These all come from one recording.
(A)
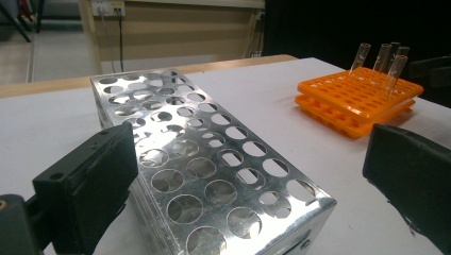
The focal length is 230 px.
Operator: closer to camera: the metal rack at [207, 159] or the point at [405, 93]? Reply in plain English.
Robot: The closer one is the metal rack at [207, 159].
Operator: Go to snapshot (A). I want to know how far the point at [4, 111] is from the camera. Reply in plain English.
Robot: It's roughly 31 centimeters from the lens.
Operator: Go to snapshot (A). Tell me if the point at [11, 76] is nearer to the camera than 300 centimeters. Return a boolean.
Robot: True
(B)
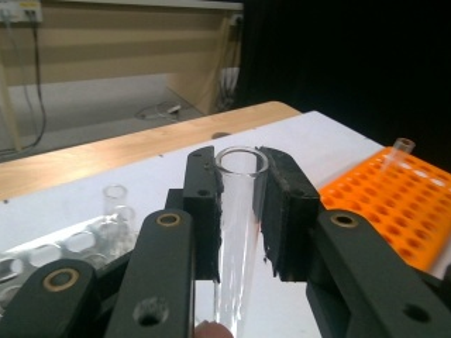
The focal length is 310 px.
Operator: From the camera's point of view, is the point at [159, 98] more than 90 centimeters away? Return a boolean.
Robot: True
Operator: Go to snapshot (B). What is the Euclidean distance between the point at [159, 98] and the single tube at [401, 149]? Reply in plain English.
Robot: 203 centimeters
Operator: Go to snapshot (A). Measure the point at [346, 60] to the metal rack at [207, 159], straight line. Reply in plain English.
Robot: ~129 centimeters
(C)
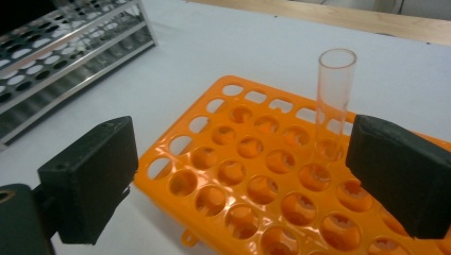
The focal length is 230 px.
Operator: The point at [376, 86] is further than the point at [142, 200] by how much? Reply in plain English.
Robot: 4 centimeters farther.
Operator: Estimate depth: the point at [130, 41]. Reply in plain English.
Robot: That's 34 centimeters.
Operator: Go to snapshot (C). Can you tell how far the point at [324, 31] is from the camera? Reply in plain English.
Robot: About 32 centimeters from the camera.
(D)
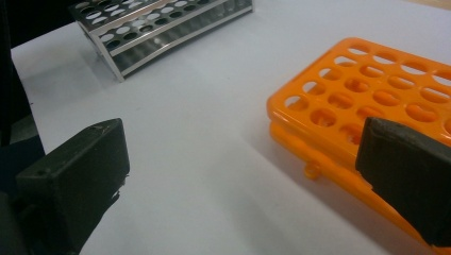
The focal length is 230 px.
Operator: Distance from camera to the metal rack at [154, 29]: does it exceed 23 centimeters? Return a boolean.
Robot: True
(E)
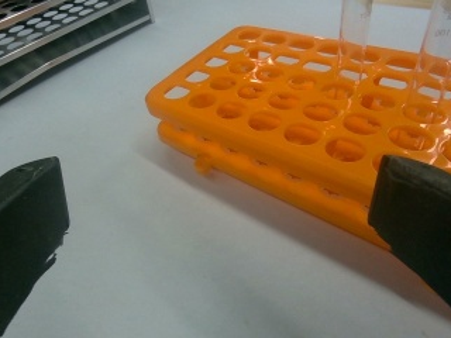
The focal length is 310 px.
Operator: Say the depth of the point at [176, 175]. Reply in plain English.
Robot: Roughly 22 centimeters from the viewpoint.
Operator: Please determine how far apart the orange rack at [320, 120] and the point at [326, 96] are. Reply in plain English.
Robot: Roughly 2 centimeters.
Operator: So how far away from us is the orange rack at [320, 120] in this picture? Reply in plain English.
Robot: Close to 18 centimeters.
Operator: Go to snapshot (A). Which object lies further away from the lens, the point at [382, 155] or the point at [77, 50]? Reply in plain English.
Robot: The point at [77, 50], by depth.
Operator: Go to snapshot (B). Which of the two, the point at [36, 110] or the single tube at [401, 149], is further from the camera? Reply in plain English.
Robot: The point at [36, 110] is further away.
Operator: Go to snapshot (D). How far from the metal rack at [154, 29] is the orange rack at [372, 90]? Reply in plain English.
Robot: About 26 centimeters apart.
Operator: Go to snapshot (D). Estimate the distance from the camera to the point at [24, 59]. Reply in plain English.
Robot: It's 39 centimeters away.
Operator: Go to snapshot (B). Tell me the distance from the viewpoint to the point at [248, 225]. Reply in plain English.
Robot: Roughly 10 centimeters.
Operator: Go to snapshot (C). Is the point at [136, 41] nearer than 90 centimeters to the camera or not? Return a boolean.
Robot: True
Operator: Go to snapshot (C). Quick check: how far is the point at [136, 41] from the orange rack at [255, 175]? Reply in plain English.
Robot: Approximately 30 centimeters.
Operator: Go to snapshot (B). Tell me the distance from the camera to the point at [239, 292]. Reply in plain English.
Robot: 11 centimeters from the camera.
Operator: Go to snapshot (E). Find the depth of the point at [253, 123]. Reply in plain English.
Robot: The depth is 18 centimeters.
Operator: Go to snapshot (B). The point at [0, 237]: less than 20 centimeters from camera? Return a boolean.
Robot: False
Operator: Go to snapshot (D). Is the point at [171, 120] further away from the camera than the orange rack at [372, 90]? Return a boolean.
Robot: True
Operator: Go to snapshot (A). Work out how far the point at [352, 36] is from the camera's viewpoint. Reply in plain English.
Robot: Estimated at 116 centimeters.
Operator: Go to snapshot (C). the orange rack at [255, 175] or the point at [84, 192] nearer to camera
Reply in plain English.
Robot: The point at [84, 192], by the look of it.
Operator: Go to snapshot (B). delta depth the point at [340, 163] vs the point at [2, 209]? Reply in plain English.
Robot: It's 21 centimeters farther away.
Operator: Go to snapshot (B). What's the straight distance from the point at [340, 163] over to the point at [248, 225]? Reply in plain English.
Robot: Around 45 centimeters.
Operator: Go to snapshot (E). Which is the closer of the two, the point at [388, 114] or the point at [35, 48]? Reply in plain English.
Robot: That would be the point at [388, 114].
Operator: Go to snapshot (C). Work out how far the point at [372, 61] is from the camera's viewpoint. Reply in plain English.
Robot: It's about 26 centimeters away.
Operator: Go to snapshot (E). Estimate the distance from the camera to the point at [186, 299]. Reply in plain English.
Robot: Somewhere near 16 centimeters.
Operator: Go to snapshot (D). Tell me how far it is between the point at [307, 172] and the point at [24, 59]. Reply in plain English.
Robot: About 48 centimeters apart.
